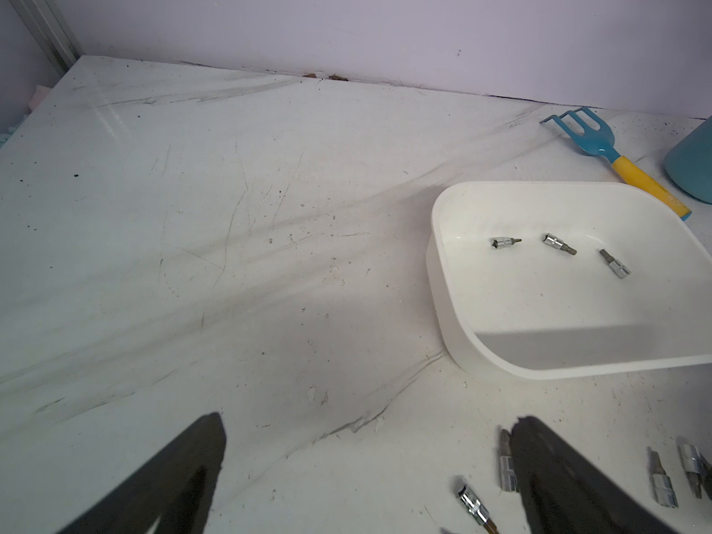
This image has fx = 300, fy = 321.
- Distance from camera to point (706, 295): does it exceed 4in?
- yep
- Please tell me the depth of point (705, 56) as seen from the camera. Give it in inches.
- Depth: 15.9in.
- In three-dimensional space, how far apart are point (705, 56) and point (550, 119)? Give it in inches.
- ~9.4in
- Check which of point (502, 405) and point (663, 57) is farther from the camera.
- Point (663, 57) lies farther out.
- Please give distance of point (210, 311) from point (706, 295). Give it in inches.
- ~16.8in
